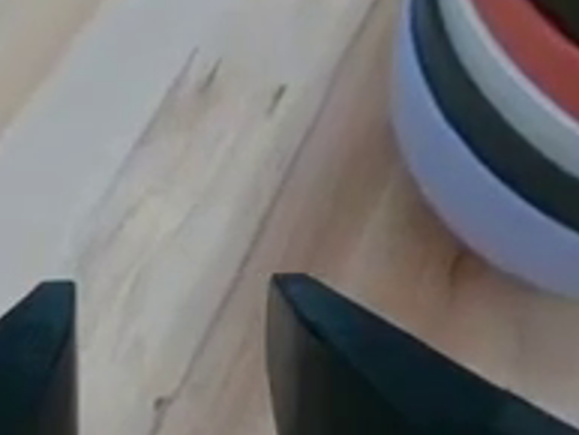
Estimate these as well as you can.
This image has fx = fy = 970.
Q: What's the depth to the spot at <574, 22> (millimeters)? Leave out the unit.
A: 246
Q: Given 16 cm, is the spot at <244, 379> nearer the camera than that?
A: no
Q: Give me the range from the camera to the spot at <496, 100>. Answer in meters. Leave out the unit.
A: 0.271
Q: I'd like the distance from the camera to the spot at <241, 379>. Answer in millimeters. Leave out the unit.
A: 326
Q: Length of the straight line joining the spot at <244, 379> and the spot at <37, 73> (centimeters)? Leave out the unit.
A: 13.9
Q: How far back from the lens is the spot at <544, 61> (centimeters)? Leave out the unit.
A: 25.5
